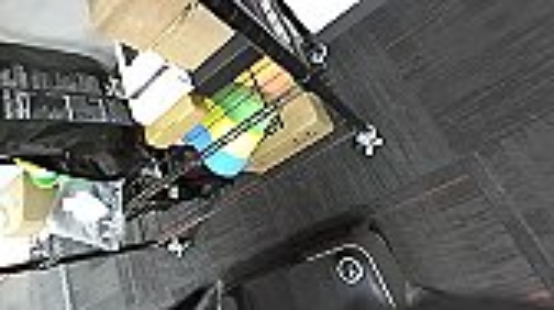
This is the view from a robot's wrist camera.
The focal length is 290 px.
Tell me if the surface at column 318, row 21 is farther away than the surface at column 492, row 216. Write 1 for yes and 0 for no. Answer: 1
Please determine how far apart the surface at column 410, row 258 and the surface at column 146, row 90 are. No need to be exact. Answer: 867 mm.
Tell me the distance from the viewpoint to the surface at column 410, row 258. No need to be exact. Answer: 884 mm.
Which one is more distant from the lens: the surface at column 248, row 258 or the surface at column 146, row 90? Answer: The surface at column 248, row 258.
What depth does the camera see the surface at column 163, row 93 at? No need to be exact. Answer: 492 mm.
